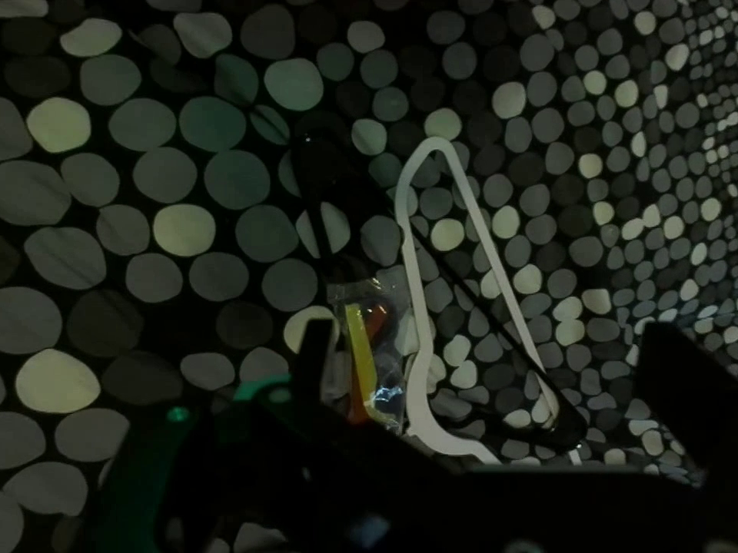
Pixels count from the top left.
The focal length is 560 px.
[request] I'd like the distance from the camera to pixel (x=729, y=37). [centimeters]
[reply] roughly 50.7 cm
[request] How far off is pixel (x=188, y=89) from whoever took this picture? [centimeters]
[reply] roughly 40.2 cm
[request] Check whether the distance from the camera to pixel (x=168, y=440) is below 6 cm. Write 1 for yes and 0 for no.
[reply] 0
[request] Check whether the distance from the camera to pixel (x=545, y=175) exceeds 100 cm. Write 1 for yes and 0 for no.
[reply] 0
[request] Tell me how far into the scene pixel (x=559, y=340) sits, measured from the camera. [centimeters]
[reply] roughly 53.8 cm
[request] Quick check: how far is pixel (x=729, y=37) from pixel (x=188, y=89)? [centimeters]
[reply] roughly 47.3 cm
